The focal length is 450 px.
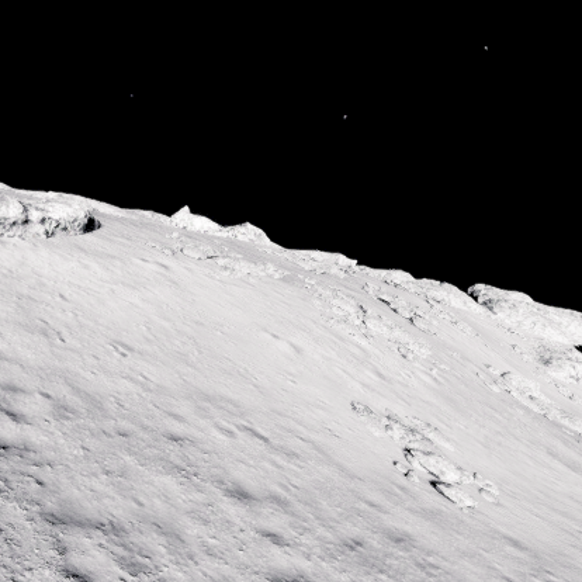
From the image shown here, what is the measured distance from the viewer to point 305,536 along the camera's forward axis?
9961 millimetres

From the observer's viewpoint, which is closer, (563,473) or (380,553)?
(380,553)

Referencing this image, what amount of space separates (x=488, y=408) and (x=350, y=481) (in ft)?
50.5

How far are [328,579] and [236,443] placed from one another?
13.8ft

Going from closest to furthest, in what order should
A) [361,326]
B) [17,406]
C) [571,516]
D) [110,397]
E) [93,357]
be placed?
[17,406] < [110,397] < [93,357] < [571,516] < [361,326]

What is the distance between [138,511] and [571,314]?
90.7 metres

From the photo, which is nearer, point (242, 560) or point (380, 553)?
point (242, 560)

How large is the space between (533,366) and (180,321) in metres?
42.9

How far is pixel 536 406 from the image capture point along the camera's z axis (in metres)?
30.5

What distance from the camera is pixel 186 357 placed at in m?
16.1

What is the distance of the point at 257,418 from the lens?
46.9 ft

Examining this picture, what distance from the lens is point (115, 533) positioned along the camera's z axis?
7.49 m

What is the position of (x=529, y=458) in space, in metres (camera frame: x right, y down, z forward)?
(10.66, 7.57, 22.02)

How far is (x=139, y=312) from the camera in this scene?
1821 centimetres

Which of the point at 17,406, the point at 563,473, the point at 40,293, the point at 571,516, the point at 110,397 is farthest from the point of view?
the point at 563,473

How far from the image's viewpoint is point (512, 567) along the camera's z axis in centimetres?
1270

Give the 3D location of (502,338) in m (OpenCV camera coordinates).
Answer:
(24.53, 5.42, 56.01)

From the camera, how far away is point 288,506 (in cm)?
1070

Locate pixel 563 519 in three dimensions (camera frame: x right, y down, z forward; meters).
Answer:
(9.53, 8.07, 17.47)

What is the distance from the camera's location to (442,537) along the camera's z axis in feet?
41.2

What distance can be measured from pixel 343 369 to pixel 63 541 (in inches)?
630

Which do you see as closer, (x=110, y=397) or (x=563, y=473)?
(x=110, y=397)

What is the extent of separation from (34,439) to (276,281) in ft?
72.0
